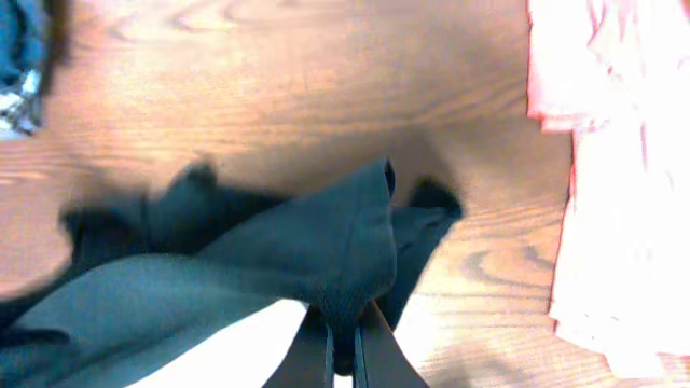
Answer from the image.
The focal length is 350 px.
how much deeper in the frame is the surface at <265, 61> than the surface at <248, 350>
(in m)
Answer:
0.09
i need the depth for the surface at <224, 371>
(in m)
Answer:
0.46
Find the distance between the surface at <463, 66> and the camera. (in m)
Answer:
0.51
